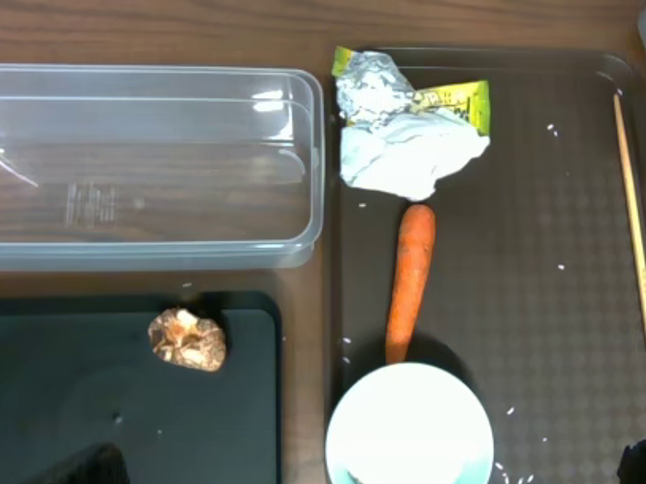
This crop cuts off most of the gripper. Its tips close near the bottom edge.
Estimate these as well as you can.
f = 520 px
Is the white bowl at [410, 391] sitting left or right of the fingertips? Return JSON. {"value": "right"}
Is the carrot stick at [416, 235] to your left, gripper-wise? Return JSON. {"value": false}
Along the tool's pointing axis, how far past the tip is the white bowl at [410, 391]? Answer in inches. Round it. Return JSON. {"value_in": 9}
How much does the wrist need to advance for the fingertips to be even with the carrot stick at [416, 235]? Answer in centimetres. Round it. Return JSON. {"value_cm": 32}
